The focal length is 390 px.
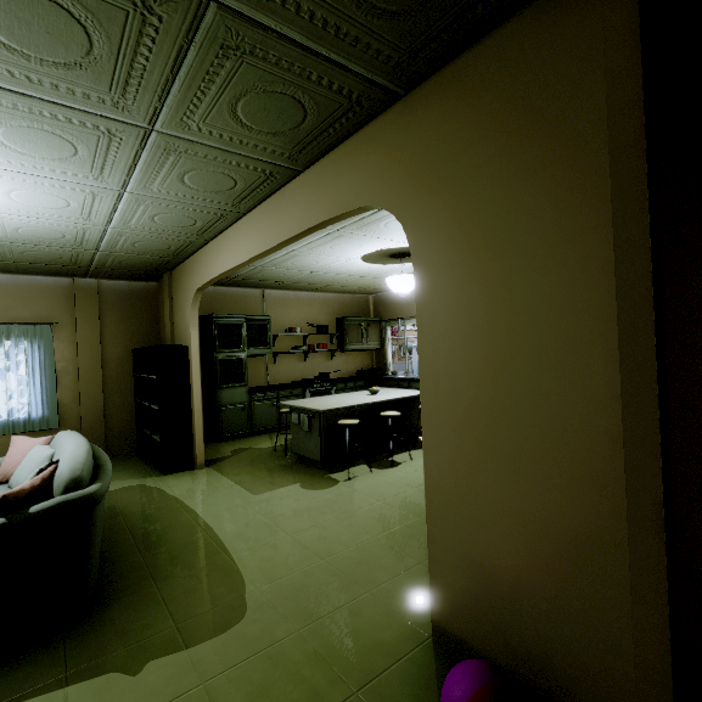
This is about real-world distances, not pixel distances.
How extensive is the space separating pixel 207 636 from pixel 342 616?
0.73m

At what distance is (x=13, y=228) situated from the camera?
12.0 ft

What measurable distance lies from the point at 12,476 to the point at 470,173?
4.06m

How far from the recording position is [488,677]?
1424mm

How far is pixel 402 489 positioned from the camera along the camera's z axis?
13.5ft

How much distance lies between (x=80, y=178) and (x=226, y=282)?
4.24 meters

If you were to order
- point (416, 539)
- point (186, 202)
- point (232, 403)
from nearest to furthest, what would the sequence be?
1. point (416, 539)
2. point (186, 202)
3. point (232, 403)

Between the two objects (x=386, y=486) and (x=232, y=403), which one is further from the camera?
(x=232, y=403)

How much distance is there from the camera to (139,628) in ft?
7.18

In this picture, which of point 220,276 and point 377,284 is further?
point 377,284

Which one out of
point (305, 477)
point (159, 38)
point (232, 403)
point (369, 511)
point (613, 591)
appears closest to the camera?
point (613, 591)

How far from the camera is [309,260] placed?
5.59 m

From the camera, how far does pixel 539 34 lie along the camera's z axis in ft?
4.84

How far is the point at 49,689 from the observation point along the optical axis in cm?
181

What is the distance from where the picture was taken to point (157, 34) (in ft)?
5.08

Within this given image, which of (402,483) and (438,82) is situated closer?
(438,82)

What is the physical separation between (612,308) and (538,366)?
33 centimetres

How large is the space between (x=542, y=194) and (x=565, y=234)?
0.19 metres

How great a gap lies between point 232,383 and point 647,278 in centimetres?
650

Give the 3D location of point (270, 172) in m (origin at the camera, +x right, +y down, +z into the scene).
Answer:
(-0.58, -1.28, 2.78)

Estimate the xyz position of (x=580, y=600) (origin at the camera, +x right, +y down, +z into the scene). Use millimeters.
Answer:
(849, 921, 1448)

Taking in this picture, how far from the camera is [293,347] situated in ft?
26.8

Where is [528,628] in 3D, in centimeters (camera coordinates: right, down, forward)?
(73, 114, 161)
